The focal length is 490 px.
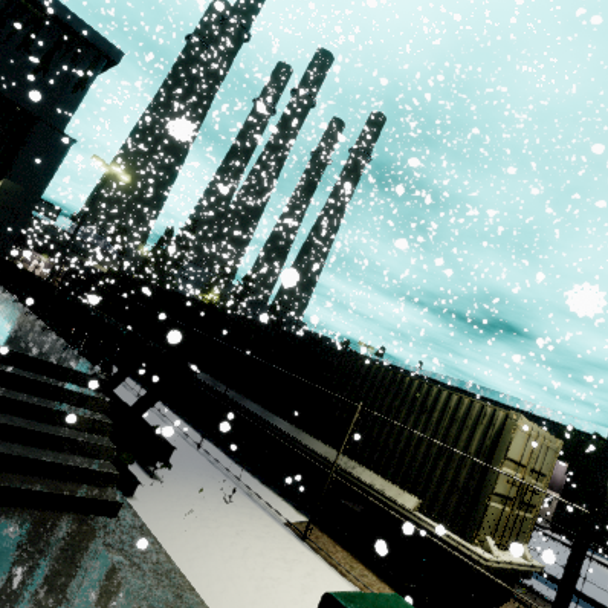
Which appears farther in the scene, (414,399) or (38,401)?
(414,399)

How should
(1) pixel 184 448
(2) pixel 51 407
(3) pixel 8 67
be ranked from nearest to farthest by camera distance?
(2) pixel 51 407 → (1) pixel 184 448 → (3) pixel 8 67

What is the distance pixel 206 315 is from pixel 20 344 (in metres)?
10.3

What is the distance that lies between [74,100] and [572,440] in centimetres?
4159

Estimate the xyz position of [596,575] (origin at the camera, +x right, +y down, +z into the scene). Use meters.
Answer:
(15.97, 14.75, 25.36)

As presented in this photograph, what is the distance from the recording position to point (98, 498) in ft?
25.1

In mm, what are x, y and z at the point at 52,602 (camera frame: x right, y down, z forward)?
(-2542, 3070, 5319)

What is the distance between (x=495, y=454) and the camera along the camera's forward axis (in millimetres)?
9364

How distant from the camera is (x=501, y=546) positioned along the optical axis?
32.2 ft

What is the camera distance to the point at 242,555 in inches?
340

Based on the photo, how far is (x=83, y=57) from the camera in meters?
29.0

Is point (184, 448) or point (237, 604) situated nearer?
point (237, 604)

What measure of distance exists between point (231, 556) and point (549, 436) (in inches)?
279

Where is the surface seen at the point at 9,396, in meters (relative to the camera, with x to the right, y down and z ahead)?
(-4.56, 1.45, 8.15)

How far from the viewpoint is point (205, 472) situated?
41.8 ft

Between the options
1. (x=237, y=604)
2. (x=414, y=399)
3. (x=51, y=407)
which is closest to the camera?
(x=237, y=604)

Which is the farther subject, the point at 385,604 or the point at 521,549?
the point at 521,549

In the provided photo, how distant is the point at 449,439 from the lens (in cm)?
1024

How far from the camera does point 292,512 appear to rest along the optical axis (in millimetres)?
11928

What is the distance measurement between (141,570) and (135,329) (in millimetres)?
18074

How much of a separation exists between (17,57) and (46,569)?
29538 mm

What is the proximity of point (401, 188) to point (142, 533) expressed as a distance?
282 inches

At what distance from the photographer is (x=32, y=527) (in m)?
6.60
